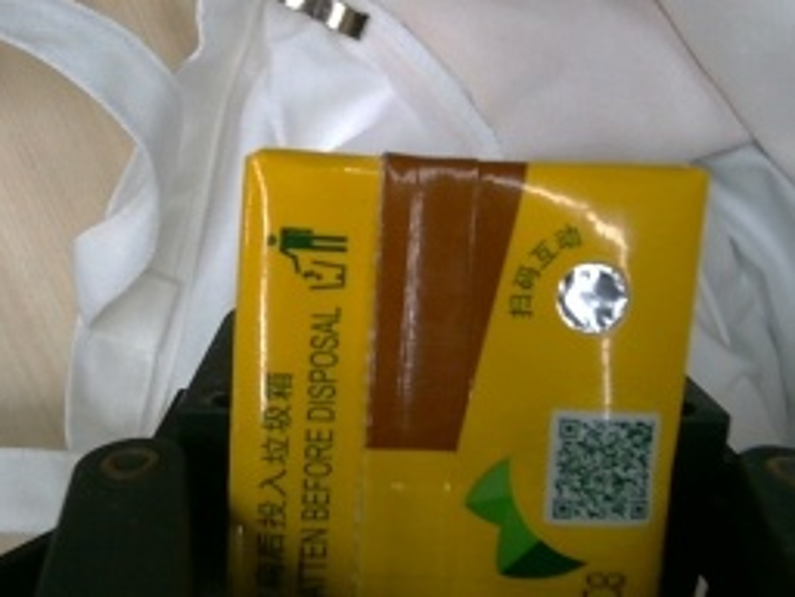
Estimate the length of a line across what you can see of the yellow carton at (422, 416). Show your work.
Physical span: about 4.5 cm
Endpoints: (233, 409), (673, 426)
Span in the image = sqrt((673 - 233)^2 + (426 - 409)^2) = 440 px
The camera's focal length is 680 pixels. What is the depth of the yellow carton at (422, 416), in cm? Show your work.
Depth = focal length * physical span / span in the image = 680 * 4.5 / 440 = 7.0 cm
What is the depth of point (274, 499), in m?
0.07
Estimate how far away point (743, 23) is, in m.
0.17
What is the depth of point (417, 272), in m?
0.07
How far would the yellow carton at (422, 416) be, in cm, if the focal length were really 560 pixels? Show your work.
Depth = focal length * physical span / span in the image = 560 * 4.5 / 440 = 5.7 cm
